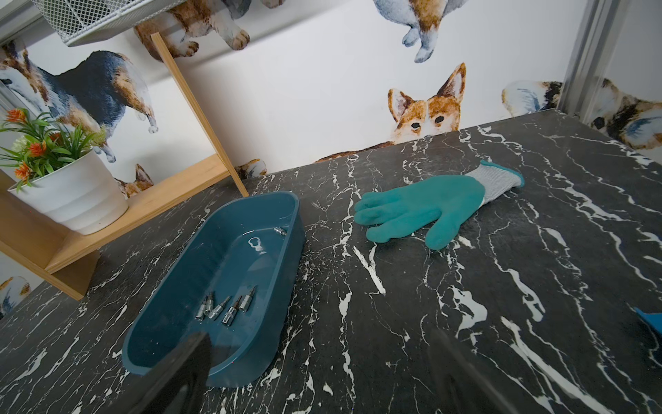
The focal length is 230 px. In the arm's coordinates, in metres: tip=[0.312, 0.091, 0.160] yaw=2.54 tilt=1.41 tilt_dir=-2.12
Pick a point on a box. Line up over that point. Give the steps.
Box: pixel (250, 358)
Where the gripper would land: below the image
Gap right in the image ≈ -0.101 m
Gap up in the image ≈ 0.047 m
Image right, in the arm's axes = (cos(yaw), sin(yaw)) = (cos(2.54), sin(2.54)) = (-0.824, 0.566)
Image up, in the arm's axes = (-sin(yaw), cos(yaw)) = (-0.566, -0.824)
Move = gap right * image right + gap up * image up = -0.101 * (-0.824, 0.566) + 0.047 * (-0.566, -0.824) = (0.057, -0.096) m
Goal = tip + move = (0.312, 0.091) + (0.057, -0.096) = (0.369, -0.005) m
Length of the move = sqrt(0.057^2 + (-0.096)^2) = 0.112 m
Lined up before the move (within 0.02 m)? 0.112 >= 0.02, so no
